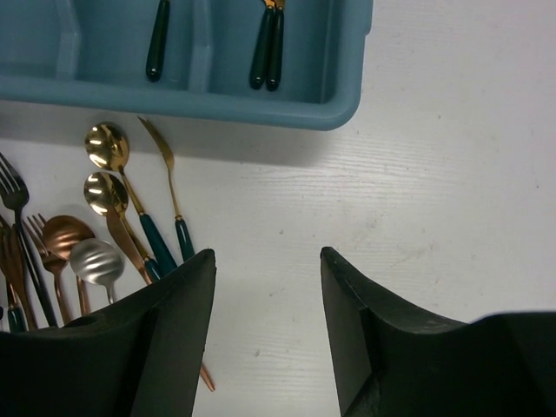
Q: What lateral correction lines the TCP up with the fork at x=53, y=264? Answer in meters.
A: left by 0.222 m
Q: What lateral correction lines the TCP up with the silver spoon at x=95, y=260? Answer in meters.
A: left by 0.172 m
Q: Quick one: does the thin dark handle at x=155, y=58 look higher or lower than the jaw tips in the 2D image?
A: higher
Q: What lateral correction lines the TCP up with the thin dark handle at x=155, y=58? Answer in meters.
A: left by 0.119 m
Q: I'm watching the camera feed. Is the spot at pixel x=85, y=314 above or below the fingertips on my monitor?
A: below
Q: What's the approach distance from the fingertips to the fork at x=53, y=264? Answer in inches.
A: 3.9 in
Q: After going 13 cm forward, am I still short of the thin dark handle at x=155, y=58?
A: yep
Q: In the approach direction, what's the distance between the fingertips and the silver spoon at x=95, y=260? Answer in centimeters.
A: 9.5 cm
